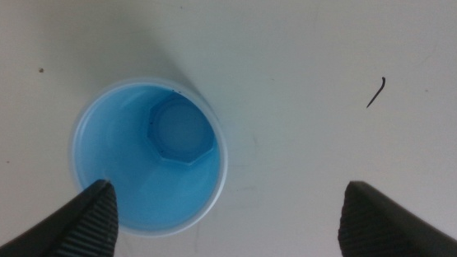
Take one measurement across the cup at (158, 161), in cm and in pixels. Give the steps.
Physical size ≈ 8.4 cm
Edge pixels: (98, 98), (207, 212)
Apparent size = √((207 − 98)² + (212 − 98)²) = 158 px
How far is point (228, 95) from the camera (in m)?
0.238
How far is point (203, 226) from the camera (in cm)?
25.0
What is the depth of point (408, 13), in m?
0.218
